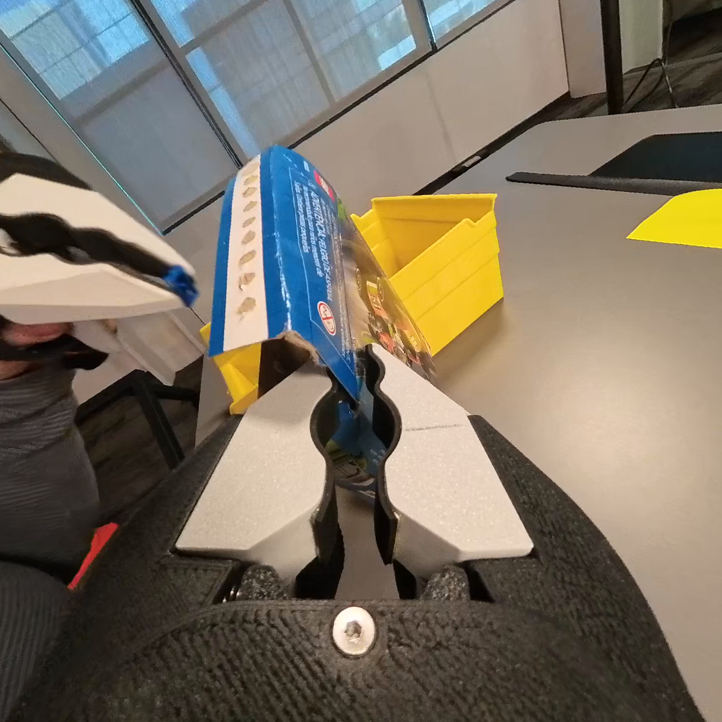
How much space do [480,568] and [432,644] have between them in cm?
1.7

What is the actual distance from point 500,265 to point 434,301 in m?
0.14

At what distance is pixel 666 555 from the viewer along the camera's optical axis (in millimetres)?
172

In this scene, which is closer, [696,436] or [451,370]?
[696,436]

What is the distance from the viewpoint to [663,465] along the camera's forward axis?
0.20 metres

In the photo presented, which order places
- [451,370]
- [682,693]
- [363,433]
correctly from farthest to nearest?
[451,370]
[363,433]
[682,693]

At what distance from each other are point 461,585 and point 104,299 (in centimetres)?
14.7

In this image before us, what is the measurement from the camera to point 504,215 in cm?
50.4

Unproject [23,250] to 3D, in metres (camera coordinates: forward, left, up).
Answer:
(0.163, 0.149, 0.048)

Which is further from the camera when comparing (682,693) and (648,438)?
(648,438)

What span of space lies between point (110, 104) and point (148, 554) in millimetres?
3029

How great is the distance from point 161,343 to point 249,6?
84.32 inches

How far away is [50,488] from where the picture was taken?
31.1 centimetres

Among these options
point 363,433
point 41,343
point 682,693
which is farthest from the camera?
point 41,343

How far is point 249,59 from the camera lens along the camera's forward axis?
2.35 meters

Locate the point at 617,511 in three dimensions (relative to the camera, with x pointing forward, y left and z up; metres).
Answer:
(0.195, -0.139, -0.082)

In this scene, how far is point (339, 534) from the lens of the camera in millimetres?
260

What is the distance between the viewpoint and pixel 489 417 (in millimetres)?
278

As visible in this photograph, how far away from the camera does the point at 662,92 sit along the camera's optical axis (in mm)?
2249

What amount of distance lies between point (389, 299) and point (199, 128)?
9.304 feet

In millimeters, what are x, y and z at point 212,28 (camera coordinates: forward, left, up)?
(2242, 876, 1950)

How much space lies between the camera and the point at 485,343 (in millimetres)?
339
